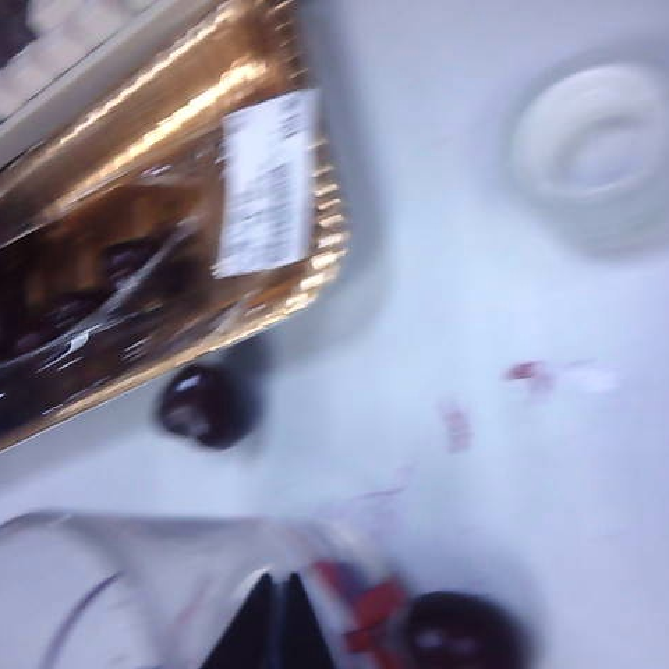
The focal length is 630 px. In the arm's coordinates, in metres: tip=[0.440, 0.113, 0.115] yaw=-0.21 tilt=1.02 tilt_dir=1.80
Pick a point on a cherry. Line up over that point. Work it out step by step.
Cherry: at (463, 634)
Going straight down, the gripper lands at: (495, 571)
Gap right in the image: about -0.001 m
Gap up in the image: about -0.013 m
Image right, in the arm's axes = (cos(yaw), sin(yaw)) = (cos(-0.21), sin(-0.21)) = (0.978, -0.208)
Image up, in the arm's axes = (-sin(yaw), cos(yaw)) = (0.208, 0.978)
Move = gap right * image right + gap up * image up = -0.001 * (0.978, -0.208) + (-0.013) * (0.208, 0.978) = (-0.004, -0.013) m
Goal = tip + move = (0.440, 0.113) + (-0.004, -0.013) = (0.436, 0.100) m
Length of the move = sqrt((-0.004)^2 + (-0.013)^2) = 0.014 m
Lined up already (within 0.02 m)? 0.014 < 0.02, so yes
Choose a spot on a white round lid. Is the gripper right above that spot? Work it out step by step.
White round lid: at (609, 147)
Going straight down, the gripper lands at: (495, 571)
Gap right in the image: about 0.041 m
Gap up in the image: about 0.107 m
Image right, in the arm's axes = (cos(yaw), sin(yaw)) = (cos(-0.21), sin(-0.21)) = (0.978, -0.208)
Image up, in the arm's axes = (-sin(yaw), cos(yaw)) = (0.208, 0.978)
Move = gap right * image right + gap up * image up = 0.041 * (0.978, -0.208) + 0.107 * (0.208, 0.978) = (0.062, 0.096) m
Goal = tip + move = (0.440, 0.113) + (0.062, 0.096) = (0.502, 0.209) m
Length of the move = sqrt(0.062^2 + 0.096^2) = 0.114 m
Lined up (within 0.02 m)? 0.114 >= 0.02, so no
